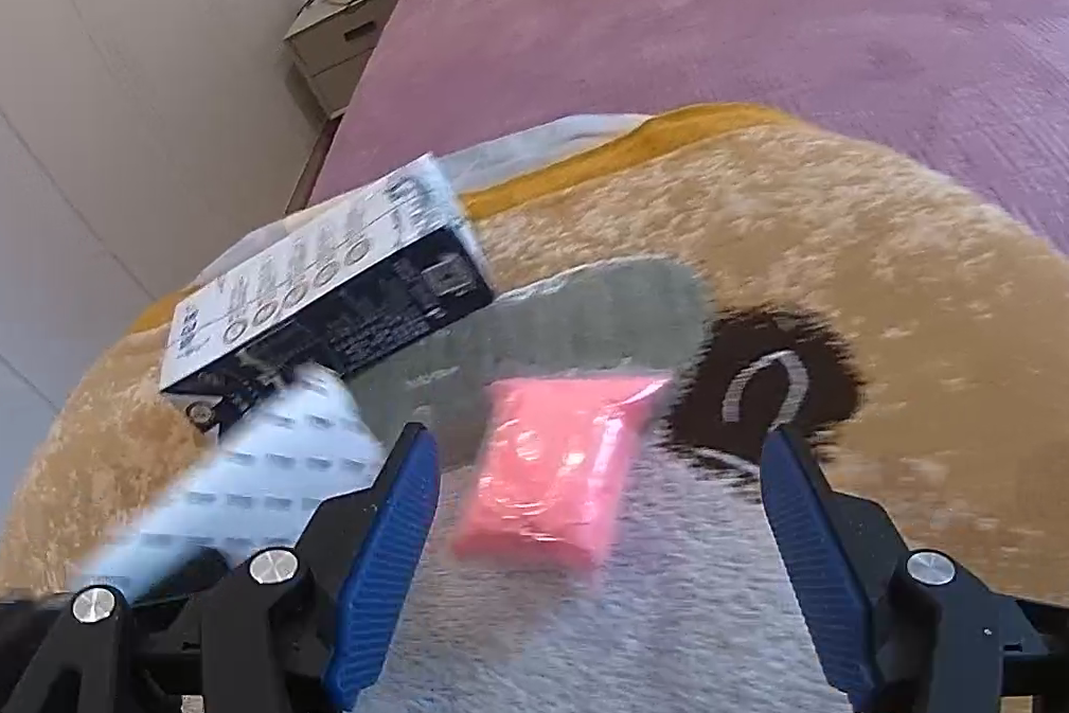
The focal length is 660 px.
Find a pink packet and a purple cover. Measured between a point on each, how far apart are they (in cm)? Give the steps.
Pink packet: at (556, 456), depth ≈ 16.5 cm
Purple cover: at (1039, 25), depth ≈ 57.6 cm
Gap in the image plane ≈ 60.0 cm
Depth gap = 57.6 - 16.5 = 41.1 cm
Total distance = √(gap in the image plane² + depth gap²) = √(60.0² + 41.1²) = 72.7 cm
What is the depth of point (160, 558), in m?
0.113
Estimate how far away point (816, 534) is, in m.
0.089
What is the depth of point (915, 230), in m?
0.193
